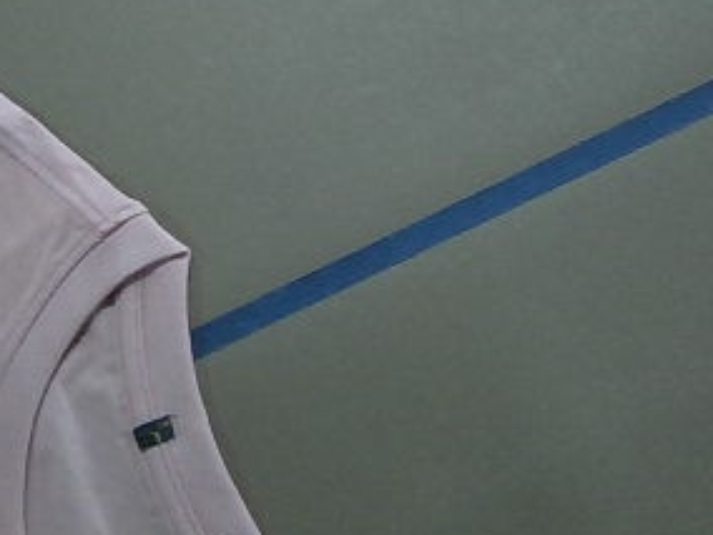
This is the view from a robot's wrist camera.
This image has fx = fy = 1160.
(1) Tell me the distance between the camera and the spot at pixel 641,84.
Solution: about 14.7 inches
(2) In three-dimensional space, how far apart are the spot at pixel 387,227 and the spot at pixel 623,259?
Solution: about 2.9 inches
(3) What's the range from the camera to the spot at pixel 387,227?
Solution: about 14.8 inches
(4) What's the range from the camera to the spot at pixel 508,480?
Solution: about 13.9 inches
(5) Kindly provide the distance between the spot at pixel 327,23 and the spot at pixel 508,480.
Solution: about 6.4 inches
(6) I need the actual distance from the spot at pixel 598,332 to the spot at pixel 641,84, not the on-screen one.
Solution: about 3.2 inches
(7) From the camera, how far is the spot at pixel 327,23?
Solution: about 15.5 inches
